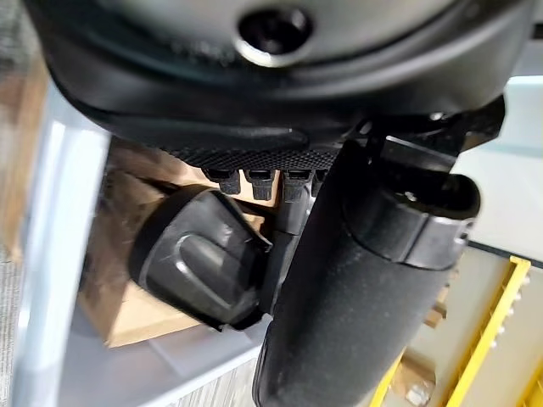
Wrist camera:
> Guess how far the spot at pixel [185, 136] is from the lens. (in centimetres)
From where the picture was taken, the spot at pixel [185, 136] is about 6.4 cm away.
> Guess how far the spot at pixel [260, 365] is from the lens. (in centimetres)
From where the picture was taken, the spot at pixel [260, 365] is about 10.1 cm away.
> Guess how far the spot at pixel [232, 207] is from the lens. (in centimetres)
From where the picture was taken, the spot at pixel [232, 207] is about 31.1 cm away.
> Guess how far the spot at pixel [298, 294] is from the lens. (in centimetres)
From where the picture was taken, the spot at pixel [298, 294] is about 7.5 cm away.
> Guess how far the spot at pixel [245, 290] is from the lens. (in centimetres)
From where the picture was taken, the spot at pixel [245, 290] is about 36.7 cm away.
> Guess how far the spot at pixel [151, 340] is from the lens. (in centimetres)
From where the picture was taken, the spot at pixel [151, 340] is about 30.6 cm away.
